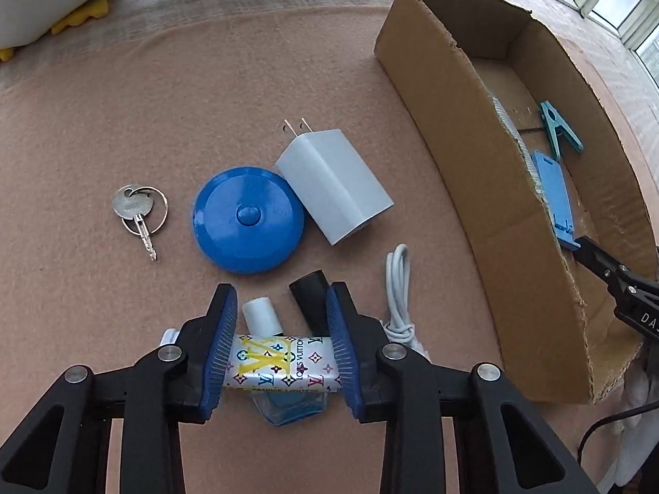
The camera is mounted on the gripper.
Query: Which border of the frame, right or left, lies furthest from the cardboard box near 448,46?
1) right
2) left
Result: 2
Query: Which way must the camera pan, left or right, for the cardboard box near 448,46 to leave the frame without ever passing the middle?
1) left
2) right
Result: 1
